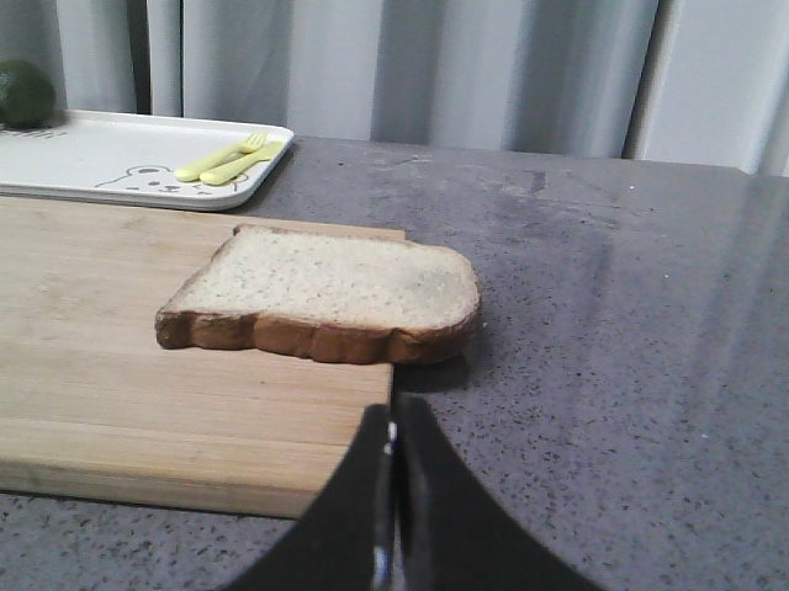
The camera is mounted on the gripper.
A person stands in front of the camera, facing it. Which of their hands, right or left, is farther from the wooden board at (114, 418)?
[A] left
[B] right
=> A
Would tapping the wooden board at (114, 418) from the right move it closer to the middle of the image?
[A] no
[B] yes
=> A
